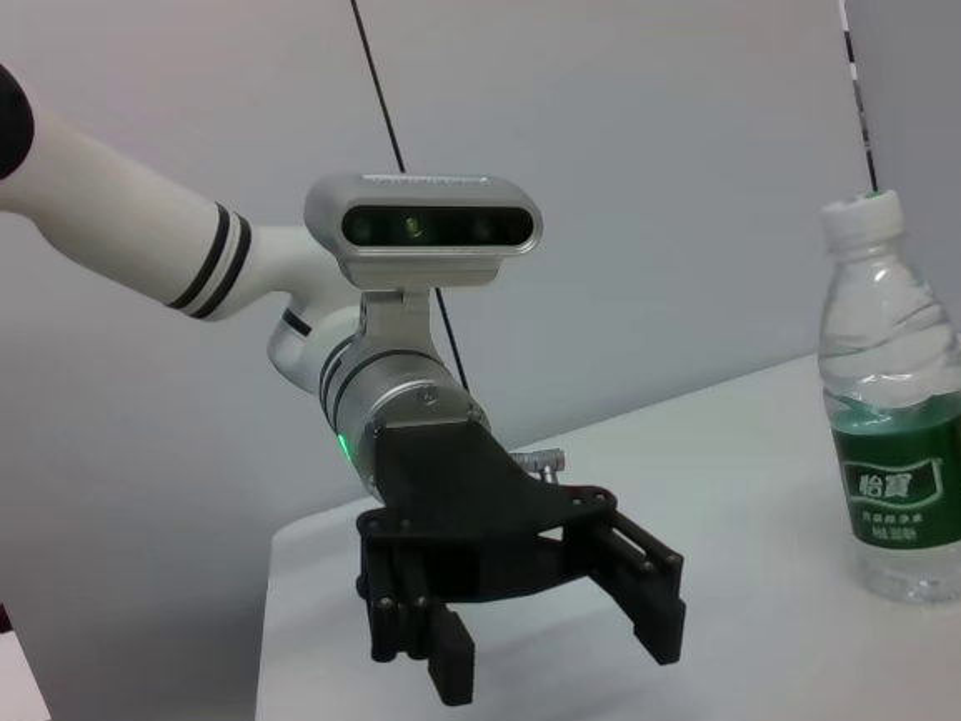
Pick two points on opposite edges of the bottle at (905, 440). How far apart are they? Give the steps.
Physical size: about 17.7 cm
Opposite edges: (857, 198), (938, 601)
Apparent size = sqrt((938 - 857)^2 + (601 - 198)^2) = 411 px
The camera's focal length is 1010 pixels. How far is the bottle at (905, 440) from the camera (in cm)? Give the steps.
Distance = focal length * physical size / apparent size = 1010 * 17.7 / 411 = 43.5 cm
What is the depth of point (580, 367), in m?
0.90
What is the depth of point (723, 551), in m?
0.56
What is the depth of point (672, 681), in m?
0.44
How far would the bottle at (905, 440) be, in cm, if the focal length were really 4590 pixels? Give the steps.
Distance = focal length * physical size / apparent size = 4590 * 17.7 / 411 = 197.7 cm
